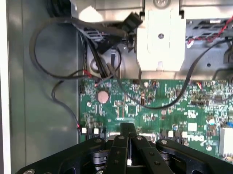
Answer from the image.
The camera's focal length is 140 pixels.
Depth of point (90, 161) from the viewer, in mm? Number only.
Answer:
97
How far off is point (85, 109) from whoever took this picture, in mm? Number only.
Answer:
250
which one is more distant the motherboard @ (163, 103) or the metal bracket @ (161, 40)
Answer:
motherboard
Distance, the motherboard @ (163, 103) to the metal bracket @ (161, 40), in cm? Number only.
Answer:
11.7
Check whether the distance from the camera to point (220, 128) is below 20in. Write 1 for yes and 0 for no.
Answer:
1
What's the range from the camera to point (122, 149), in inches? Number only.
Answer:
3.6
